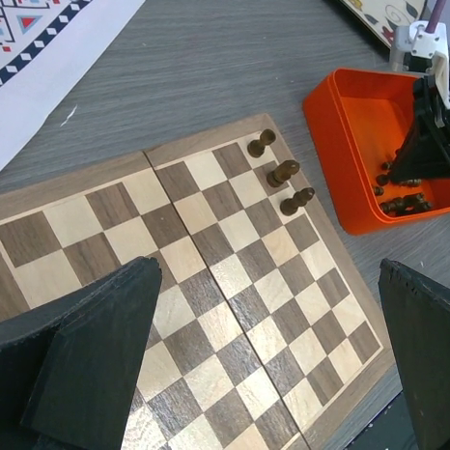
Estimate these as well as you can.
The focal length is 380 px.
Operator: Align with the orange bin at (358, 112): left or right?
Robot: right
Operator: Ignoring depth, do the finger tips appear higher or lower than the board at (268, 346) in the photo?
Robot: higher
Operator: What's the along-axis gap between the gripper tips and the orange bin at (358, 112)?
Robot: 35.1 cm
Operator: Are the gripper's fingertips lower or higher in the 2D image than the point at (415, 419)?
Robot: higher
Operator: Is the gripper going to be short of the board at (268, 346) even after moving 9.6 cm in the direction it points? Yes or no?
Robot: no
